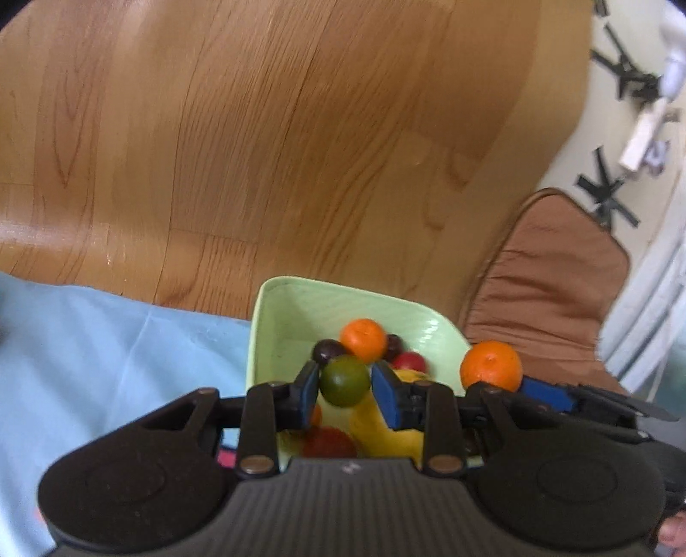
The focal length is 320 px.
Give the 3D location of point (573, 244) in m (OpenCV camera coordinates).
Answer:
(0.291, -0.067, 0.341)

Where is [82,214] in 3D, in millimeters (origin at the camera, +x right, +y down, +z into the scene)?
(-262, -79, 221)

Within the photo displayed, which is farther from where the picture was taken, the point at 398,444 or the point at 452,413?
the point at 398,444

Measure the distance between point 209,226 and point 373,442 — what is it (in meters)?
0.225

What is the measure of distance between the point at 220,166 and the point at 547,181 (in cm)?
34.4

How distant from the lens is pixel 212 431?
8.0cm

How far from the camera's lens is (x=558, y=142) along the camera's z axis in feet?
0.834

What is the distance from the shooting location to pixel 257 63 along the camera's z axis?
0.612ft

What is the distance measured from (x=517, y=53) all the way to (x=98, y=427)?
41.9 centimetres

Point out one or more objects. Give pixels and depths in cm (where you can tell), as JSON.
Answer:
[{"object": "reddish fruit", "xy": [330, 441]}, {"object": "pale blue cloth", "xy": [106, 343], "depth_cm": 17.8}, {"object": "round green fruit", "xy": [345, 381], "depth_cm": 14.9}, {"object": "wood-plank floor", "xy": [278, 150], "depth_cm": 23.6}, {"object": "light green square bowl", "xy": [299, 309], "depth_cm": 26.4}, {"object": "pale wall", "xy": [633, 196]}]

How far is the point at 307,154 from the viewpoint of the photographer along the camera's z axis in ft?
0.797

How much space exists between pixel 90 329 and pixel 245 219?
0.539 ft

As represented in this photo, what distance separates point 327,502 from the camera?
0.046 meters

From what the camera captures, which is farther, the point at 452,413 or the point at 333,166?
the point at 333,166

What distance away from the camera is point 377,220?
11.71 inches

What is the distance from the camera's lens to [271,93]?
20.4 centimetres

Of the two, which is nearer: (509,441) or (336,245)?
(509,441)

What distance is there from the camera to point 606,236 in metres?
0.351
